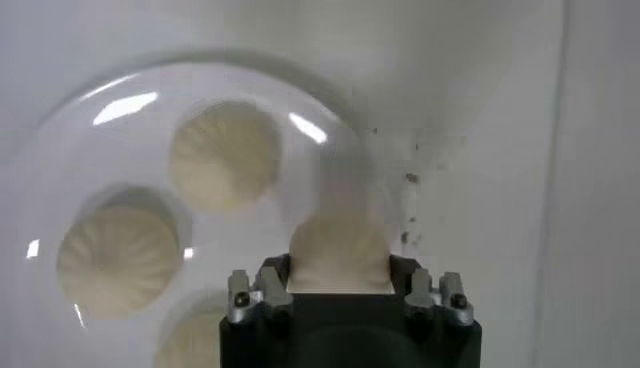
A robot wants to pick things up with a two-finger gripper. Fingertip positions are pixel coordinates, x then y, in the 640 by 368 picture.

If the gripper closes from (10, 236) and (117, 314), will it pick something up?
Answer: No

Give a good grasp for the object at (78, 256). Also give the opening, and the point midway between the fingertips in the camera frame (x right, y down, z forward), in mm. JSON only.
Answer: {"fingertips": [[75, 214], [168, 296]], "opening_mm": 90, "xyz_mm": [-151, 54, 246]}

